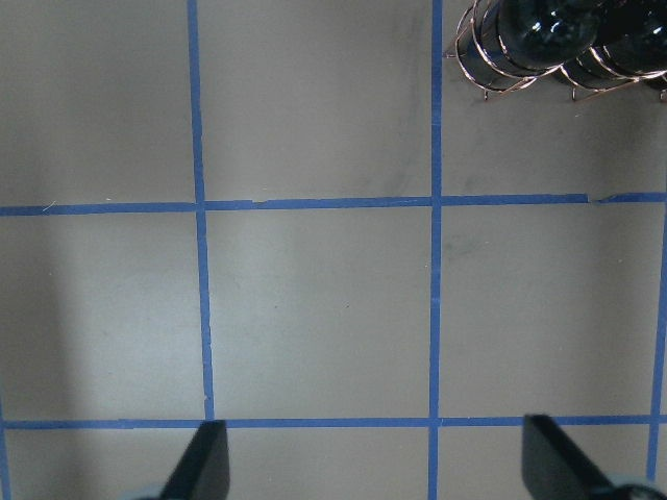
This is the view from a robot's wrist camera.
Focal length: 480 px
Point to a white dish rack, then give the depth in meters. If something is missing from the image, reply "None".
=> None
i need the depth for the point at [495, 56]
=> approx. 0.362 metres
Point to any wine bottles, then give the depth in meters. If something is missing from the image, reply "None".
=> [547, 26], 0.308 metres
